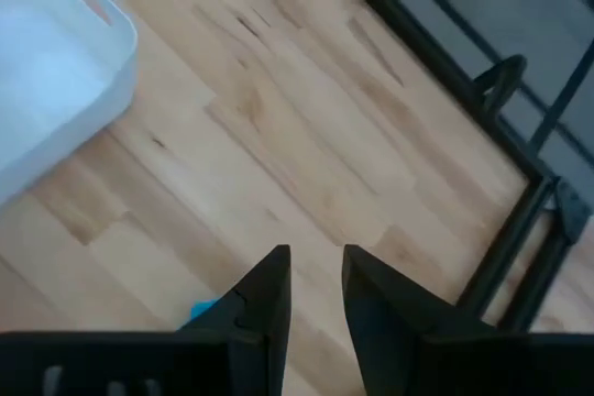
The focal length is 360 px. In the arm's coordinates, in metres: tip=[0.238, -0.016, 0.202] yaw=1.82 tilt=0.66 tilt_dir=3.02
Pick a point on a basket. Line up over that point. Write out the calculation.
Basket: at (17, 99)
Spot straight below the gripper: (225, 280)
Error right in the image ≈ -0.180 m
Error up in the image ≈ 0.143 m
Image right, in the arm's axes = (cos(yaw), sin(yaw)) = (cos(1.82), sin(1.82)) = (-0.247, 0.969)
Image up, in the arm's axes = (-sin(yaw), cos(yaw)) = (-0.969, -0.247)
Move = error right * image right + error up * image up = -0.180 * (-0.247, 0.969) + 0.143 * (-0.969, -0.247) = (-0.094, -0.210) m
New position = tip + move = (0.238, -0.016) + (-0.094, -0.210) = (0.144, -0.226) m
Distance to move = sqrt((-0.094)^2 + (-0.210)^2) = 0.230 m
Lined up before the move (within 0.02 m)? 0.230 >= 0.02, so no
